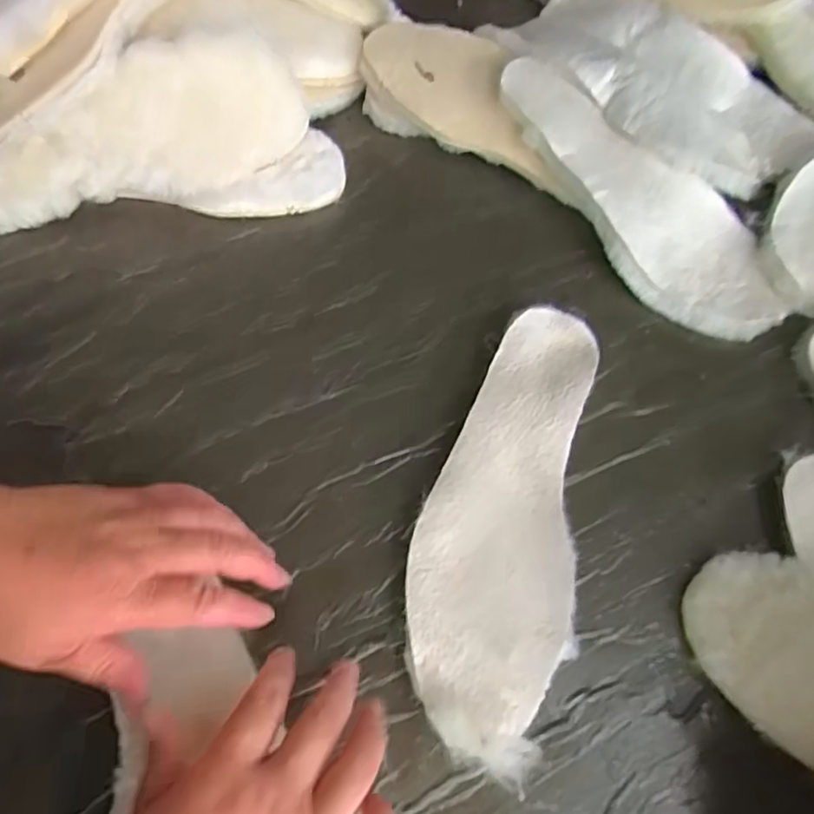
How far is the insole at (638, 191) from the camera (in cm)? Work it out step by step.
Edge pixels: (521, 58), (754, 338)
Real span ≈ 27.5 cm
Span in the image = √((754 − 521)² + (338 − 58)²) = 364 px
Focal length ≈ 630 px
Depth = focal length × real span ÷ span in the image = 630 × 27.5 ÷ 364 = 47.6 cm
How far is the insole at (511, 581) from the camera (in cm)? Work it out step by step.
Edge pixels: (530, 306), (493, 779)
Real span ≈ 29.3 cm
Span in the image = √((530 − 493)² + (779 − 306)²) = 474 px
Depth = focal length × real span ÷ span in the image = 630 × 29.3 ÷ 474 = 38.9 cm
